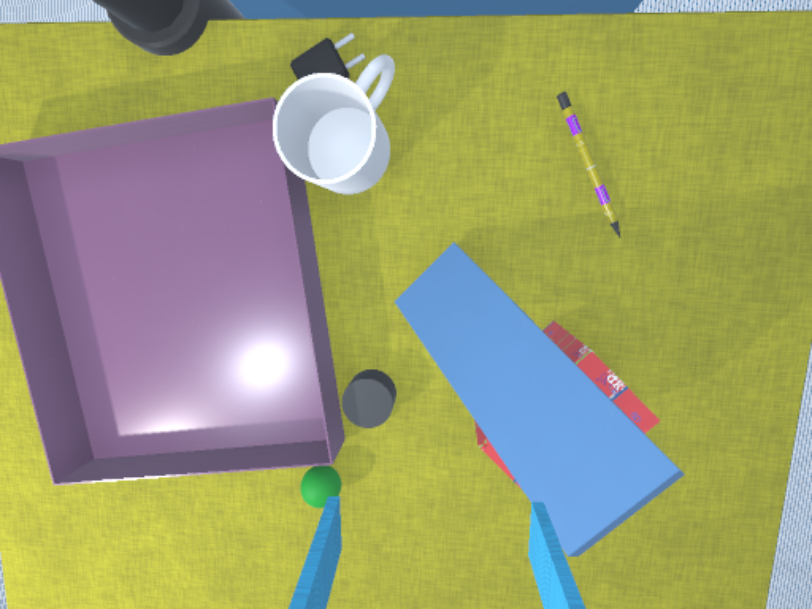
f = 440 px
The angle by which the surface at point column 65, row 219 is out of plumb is 90°.
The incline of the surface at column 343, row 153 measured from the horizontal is 0°.
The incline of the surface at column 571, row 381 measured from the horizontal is 46°.
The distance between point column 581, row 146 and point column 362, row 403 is 30 centimeters.
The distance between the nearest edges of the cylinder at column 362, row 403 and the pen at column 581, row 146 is 25 centimeters.
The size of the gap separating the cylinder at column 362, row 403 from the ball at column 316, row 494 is 6 centimeters.
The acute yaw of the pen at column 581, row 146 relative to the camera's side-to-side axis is 65°.
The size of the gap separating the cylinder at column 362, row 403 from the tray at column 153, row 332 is 1 centimeter.
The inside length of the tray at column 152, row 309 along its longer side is 31 centimeters.
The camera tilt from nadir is 10°.
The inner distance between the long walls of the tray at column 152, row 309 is 28 centimeters.
